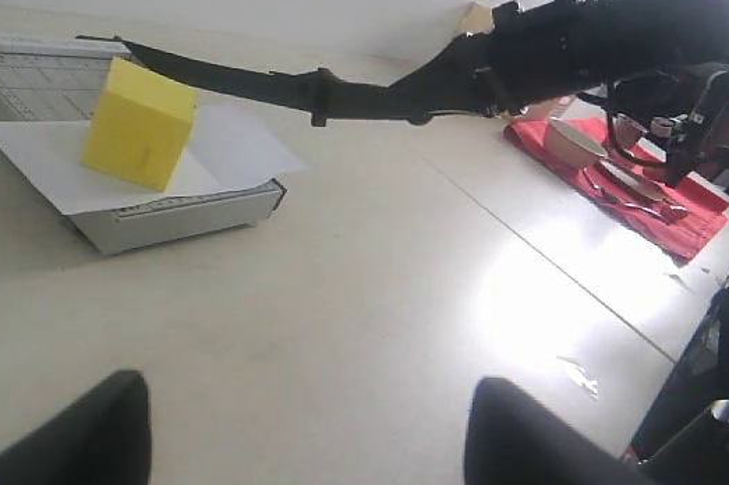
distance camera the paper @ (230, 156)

56.9 centimeters

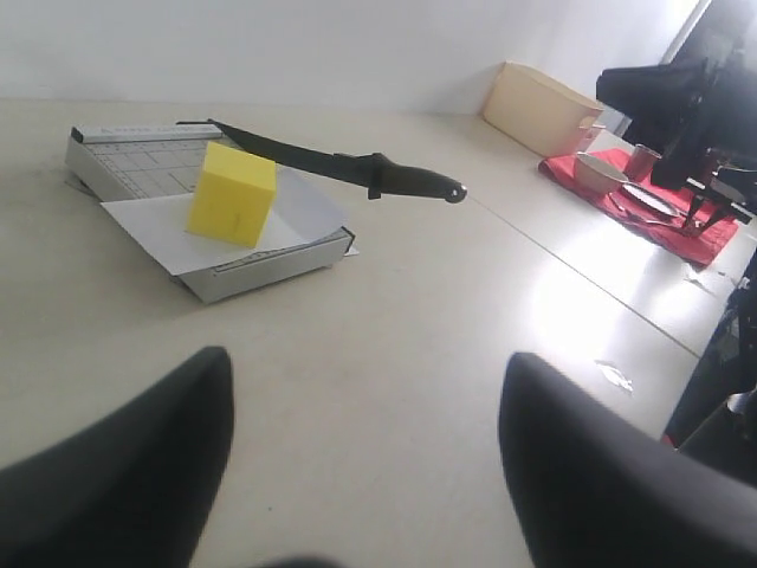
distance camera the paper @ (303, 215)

57.8 centimeters

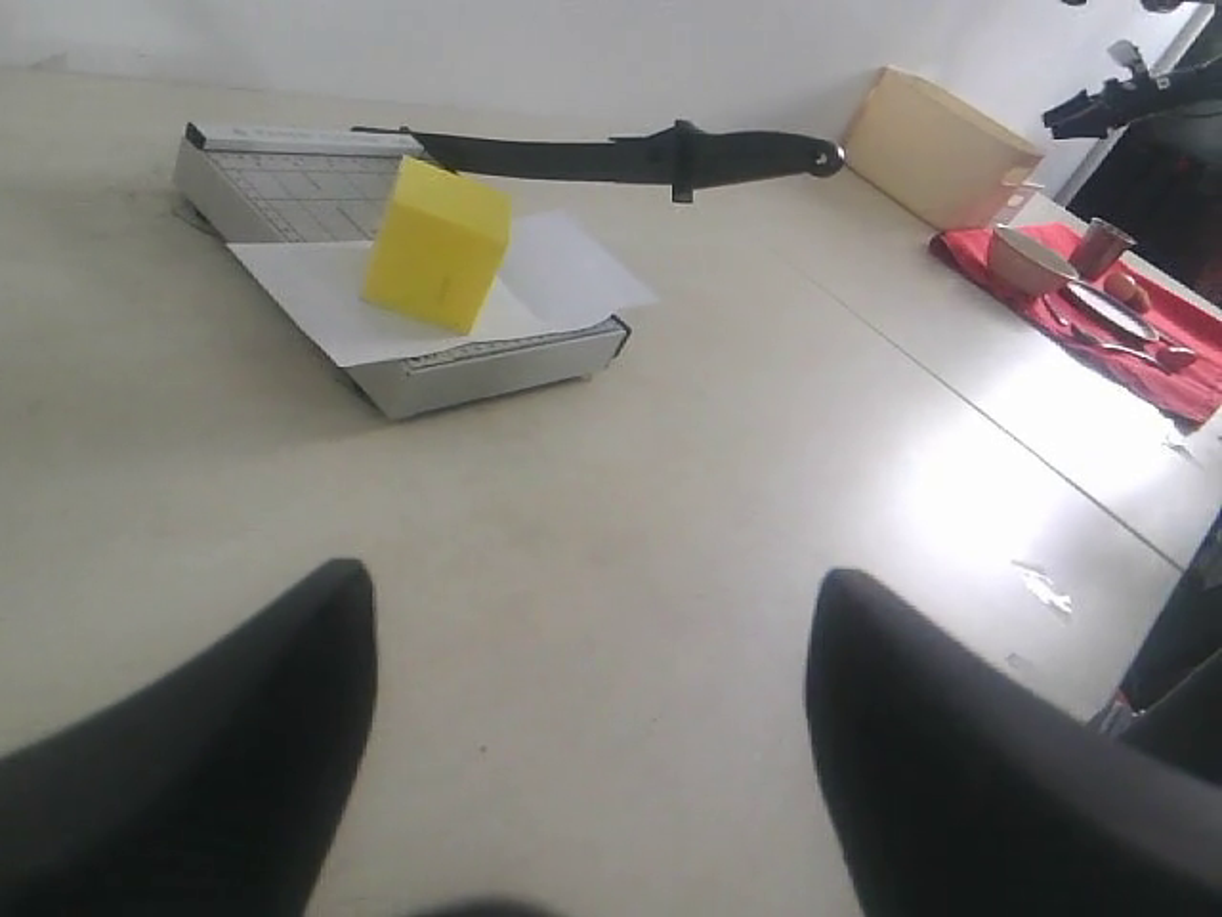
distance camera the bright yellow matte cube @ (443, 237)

46.1 centimeters

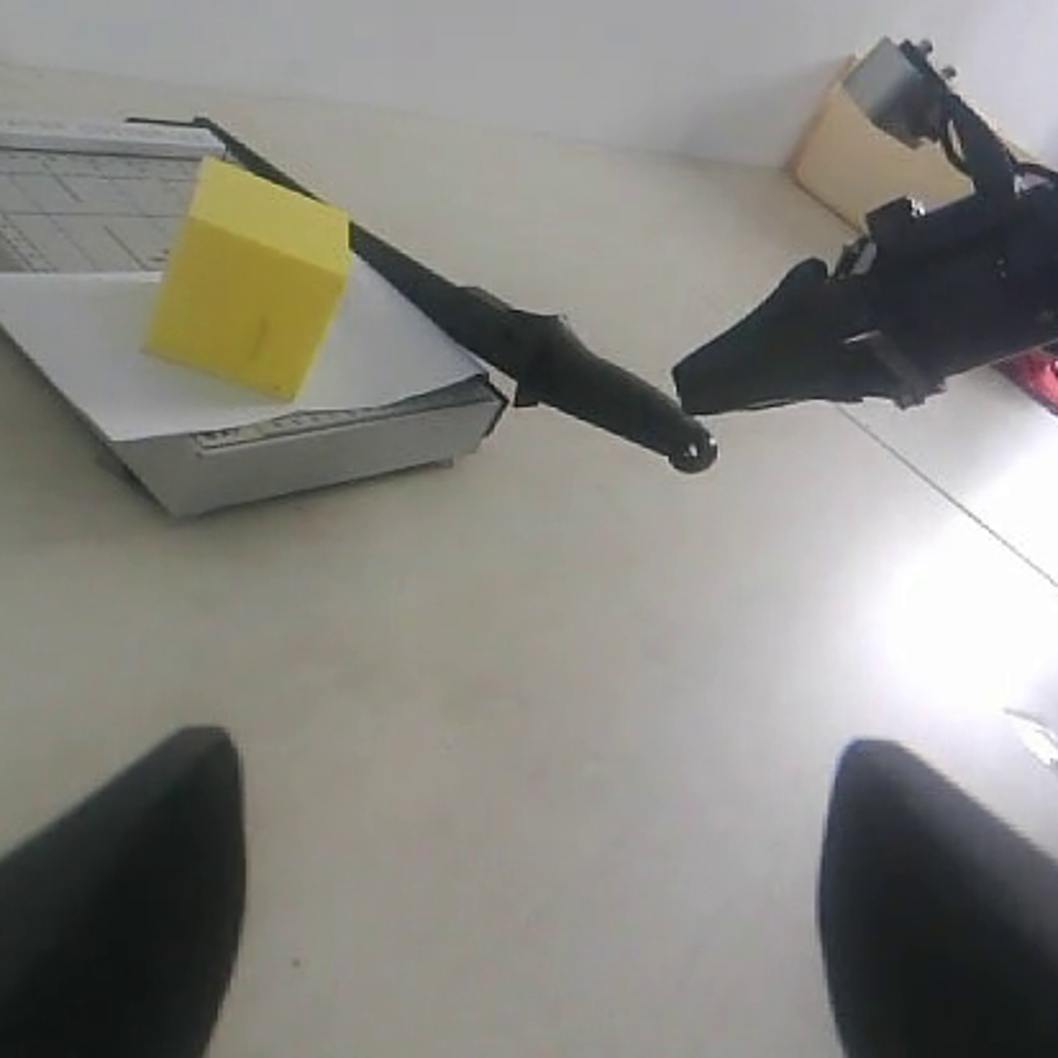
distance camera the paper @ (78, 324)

46.6 centimeters

